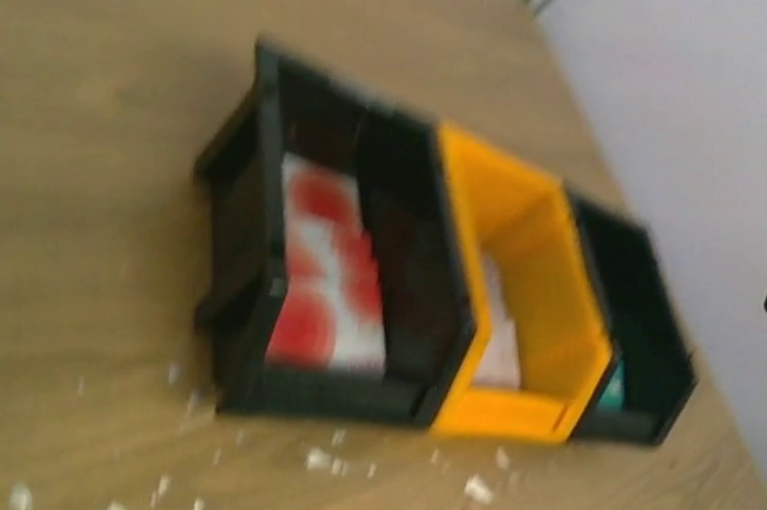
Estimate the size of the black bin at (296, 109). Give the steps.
Actual size: about 17.8 cm
Opposite edges: (332, 77), (336, 416)
Apparent size = sqrt((336 - 332)^2 + (416 - 77)^2) = 339 px
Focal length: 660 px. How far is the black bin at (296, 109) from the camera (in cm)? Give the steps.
Distance from the camera = focal length * actual size / apparent size = 660 * 17.8 / 339 = 34.7 cm
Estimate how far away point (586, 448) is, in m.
0.504
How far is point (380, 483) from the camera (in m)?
0.360
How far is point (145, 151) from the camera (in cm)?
34.3
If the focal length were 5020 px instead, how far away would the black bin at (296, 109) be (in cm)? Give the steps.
Distance from the camera = focal length * actual size / apparent size = 5020 * 17.8 / 339 = 263.6 cm
